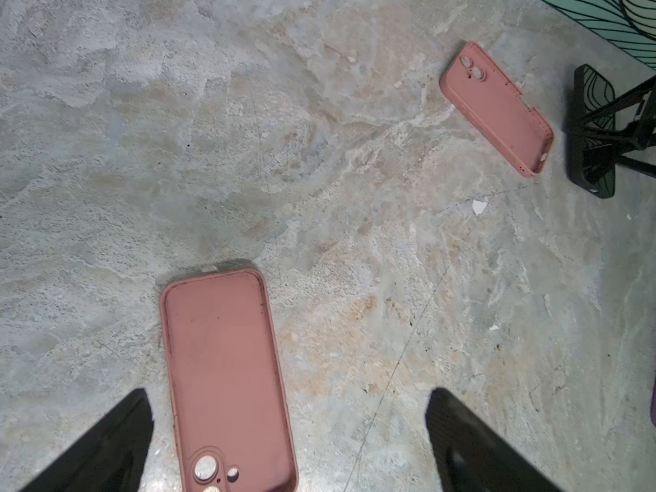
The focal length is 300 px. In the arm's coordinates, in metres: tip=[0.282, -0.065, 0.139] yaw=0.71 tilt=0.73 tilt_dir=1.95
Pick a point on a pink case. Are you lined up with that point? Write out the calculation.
Pink case: at (511, 124)
Where the gripper would land if lowered vertically: (232, 346)
Error right in the image ≈ 0.311 m
Error up in the image ≈ 0.211 m
Image right, in the arm's axes = (cos(yaw), sin(yaw)) = (cos(0.71), sin(0.71)) = (0.758, 0.652)
Image up, in the arm's axes = (-sin(yaw), cos(yaw)) = (-0.652, 0.758)
Move = error right × image right + error up × image up = 0.311 × (0.758, 0.652) + 0.211 × (-0.652, 0.758) = (0.098, 0.363) m
Target = tip + move = (0.282, -0.065) + (0.098, 0.363) = (0.380, 0.298) m
Length of the move = √(0.098² + 0.363²) = 0.376 m
Lined up (within 0.02 m)? 0.376 ≥ 0.02, so no
